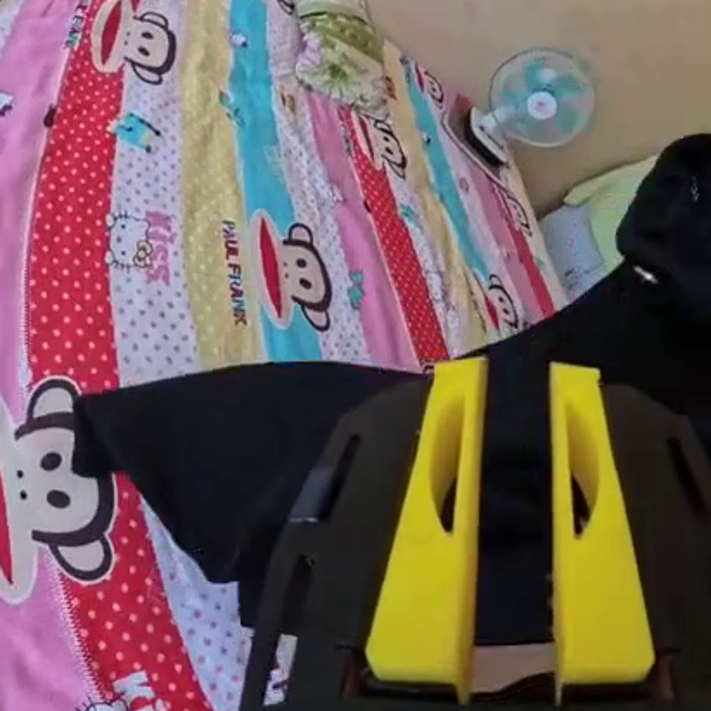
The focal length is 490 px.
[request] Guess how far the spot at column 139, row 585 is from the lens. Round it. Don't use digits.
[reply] Nineteen inches
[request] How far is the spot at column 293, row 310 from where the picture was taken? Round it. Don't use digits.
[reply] Thirty-two inches
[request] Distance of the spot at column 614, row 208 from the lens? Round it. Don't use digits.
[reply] Eighty-eight inches
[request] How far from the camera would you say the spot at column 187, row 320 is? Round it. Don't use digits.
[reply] Twenty-seven inches
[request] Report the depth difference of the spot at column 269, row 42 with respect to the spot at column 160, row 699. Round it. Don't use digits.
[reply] Twenty-five inches
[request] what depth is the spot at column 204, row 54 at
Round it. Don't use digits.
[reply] Thirty-six inches
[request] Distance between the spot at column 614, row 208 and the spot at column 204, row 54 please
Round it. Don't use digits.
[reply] Eighty-four inches
